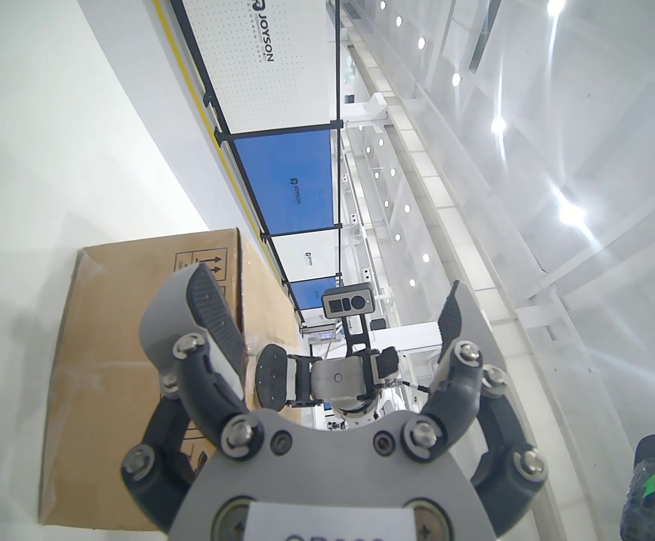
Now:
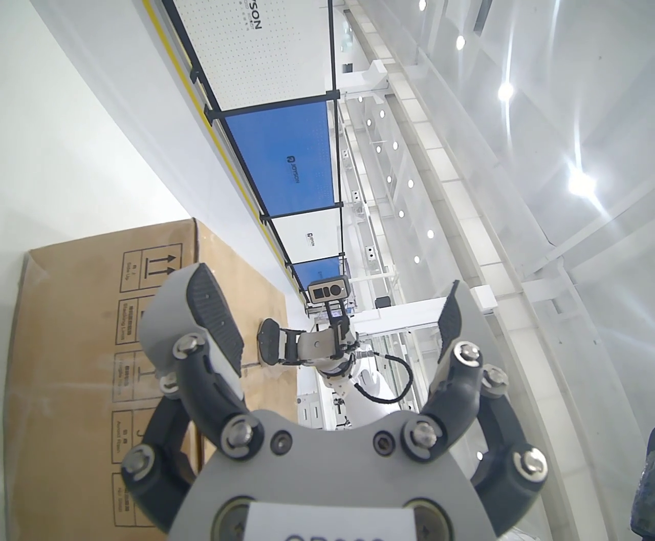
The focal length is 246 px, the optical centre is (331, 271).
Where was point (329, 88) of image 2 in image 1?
[333, 118]
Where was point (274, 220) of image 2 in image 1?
[274, 238]
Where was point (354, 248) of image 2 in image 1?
[351, 269]
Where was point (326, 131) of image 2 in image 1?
[329, 156]
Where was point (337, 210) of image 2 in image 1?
[336, 231]
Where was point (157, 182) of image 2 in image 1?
[185, 196]
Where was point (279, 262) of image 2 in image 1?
[276, 280]
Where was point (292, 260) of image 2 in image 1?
[290, 278]
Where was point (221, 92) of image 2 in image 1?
[232, 117]
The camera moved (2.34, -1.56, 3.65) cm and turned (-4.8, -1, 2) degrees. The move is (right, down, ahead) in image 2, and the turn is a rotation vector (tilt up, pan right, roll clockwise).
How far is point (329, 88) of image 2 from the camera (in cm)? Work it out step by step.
Same point in image 1: (333, 118)
Lens distortion: small
Corrected for the turn = (333, 118) rotated by (4.8, 1, -2) degrees = (332, 88)
Parallax in x = 332 - 329 = 3 px, too small to triangulate
Estimated depth ≈ 209.0 cm
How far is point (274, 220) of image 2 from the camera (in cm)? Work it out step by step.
Same point in image 1: (274, 238)
Lens distortion: small
Corrected for the turn = (274, 238) rotated by (4.8, 1, -2) degrees = (276, 219)
Parallax in x = 276 - 274 = 2 px, too small to triangulate
Estimated depth ≈ 366.9 cm
